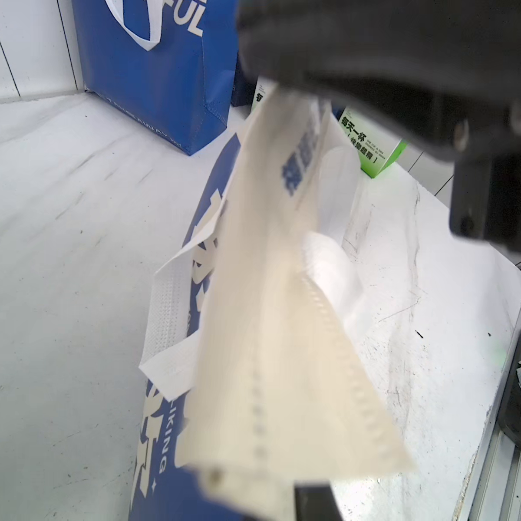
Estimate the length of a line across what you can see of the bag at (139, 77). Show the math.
Actual span ≈ 21.3 cm
Opposite edges: (84, 77), (234, 77)
Span in pixels = 234 - 84 = 150 px
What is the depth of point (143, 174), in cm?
38.8
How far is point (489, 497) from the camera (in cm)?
31.0
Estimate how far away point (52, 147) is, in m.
0.364
